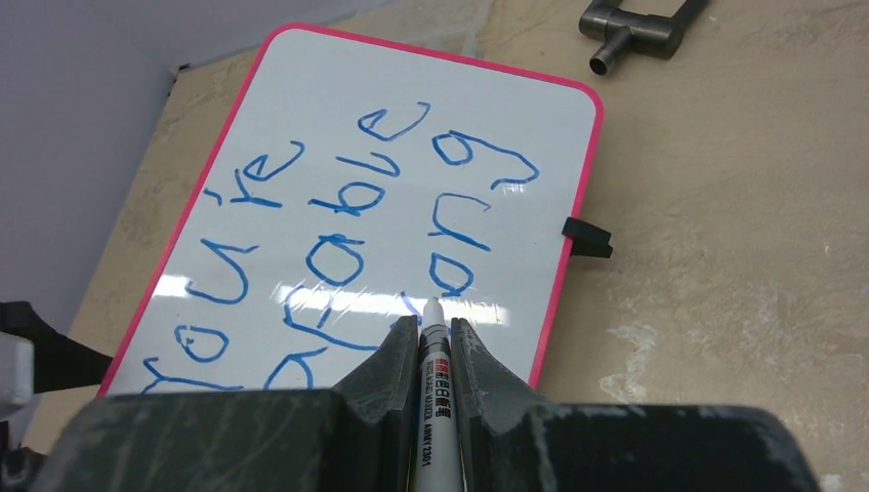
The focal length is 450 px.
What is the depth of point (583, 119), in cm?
30.5
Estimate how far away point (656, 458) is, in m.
0.032
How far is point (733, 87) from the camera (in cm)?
34.3
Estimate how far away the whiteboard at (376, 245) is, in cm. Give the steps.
Real size ≈ 26.0 cm
Opposite edges: (187, 204), (560, 286)
Size in pixels = sqrt((560 - 187)^2 + (286 - 204)^2) = 382 px
Depth = focal length * real size / size in pixels = 450 * 26.0 / 382 = 30.6 cm
